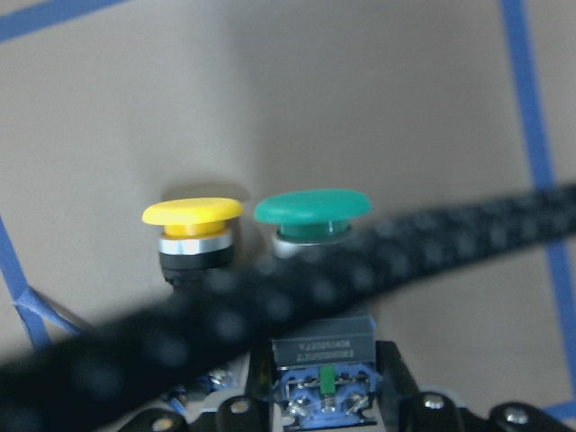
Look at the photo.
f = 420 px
**Find the real distance, not the image one, between point x=50, y=242 and point x=190, y=26.
a. 11.7cm b. 7.7cm c. 17.8cm**
a

**How far into the scene is point x=50, y=242, counting from the camera?
a. 42.5cm b. 19.5cm c. 92.8cm**
b

**Work out how far point x=217, y=301 is from point x=377, y=20.
a. 13.5cm b. 6.9cm**
a

**Tell me how far into the scene point x=233, y=13 sits, measured from the camera.
a. 17.8cm b. 10.6cm**
a

**How far into the scene is point x=456, y=116, counting from the camera?
a. 9.7cm b. 18.4cm**
b

**what depth is point x=190, y=26 at
a. 17.9cm b. 12.5cm c. 37.2cm d. 25.8cm**
a

**Am I right that point x=78, y=162 is closer to the camera than point x=217, y=301, or not?
a. No b. Yes**
a

